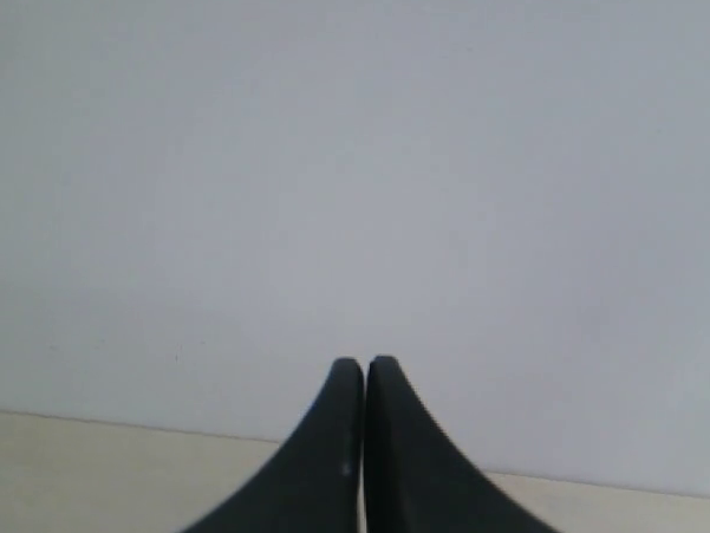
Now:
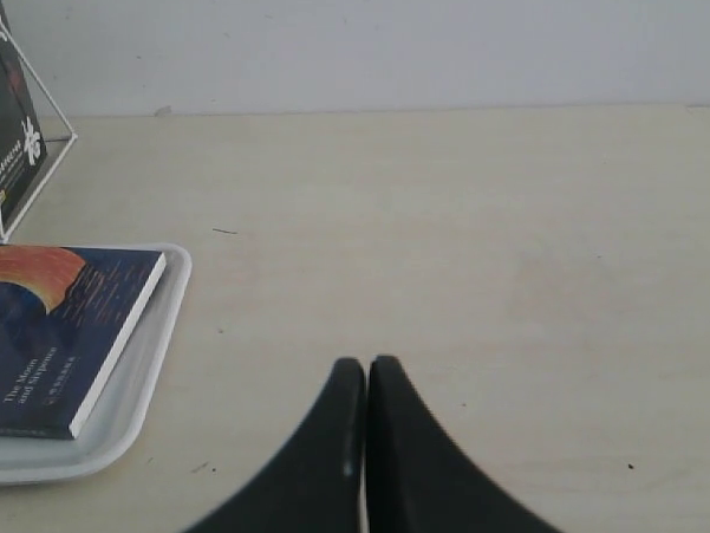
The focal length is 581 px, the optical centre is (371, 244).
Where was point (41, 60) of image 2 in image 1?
out of view
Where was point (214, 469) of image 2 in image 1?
out of view
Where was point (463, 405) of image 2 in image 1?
out of view
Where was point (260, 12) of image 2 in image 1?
[99, 345]
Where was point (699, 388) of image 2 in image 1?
out of view
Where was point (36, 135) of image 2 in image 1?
out of view
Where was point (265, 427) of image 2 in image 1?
out of view
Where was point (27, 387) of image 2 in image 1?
out of view
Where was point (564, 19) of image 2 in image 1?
hidden
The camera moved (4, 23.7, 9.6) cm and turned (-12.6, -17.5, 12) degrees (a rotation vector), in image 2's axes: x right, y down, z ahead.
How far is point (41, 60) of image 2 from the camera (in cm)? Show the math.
In image 1: out of view, so can't triangulate
Depth by eye ≈ 62.5 cm
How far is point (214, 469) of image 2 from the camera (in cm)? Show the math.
In image 1: out of view, so can't triangulate
Depth by eye ≈ 30.0 cm
